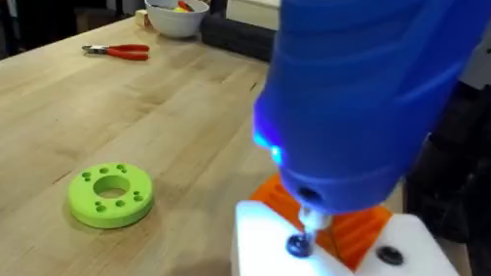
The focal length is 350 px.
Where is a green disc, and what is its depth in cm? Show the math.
Position in the image: (106, 212)
Opposite edges: (68, 195), (152, 195)
Size in pixels = 152 - 68 = 84 px
Physical size ~ 8.5 cm
Depth = focal length * physical size / size in pixels = 350 * 8.5 / 84 = 35.4 cm
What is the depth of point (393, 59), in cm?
7.4
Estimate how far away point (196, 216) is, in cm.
38.8
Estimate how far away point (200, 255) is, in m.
0.348
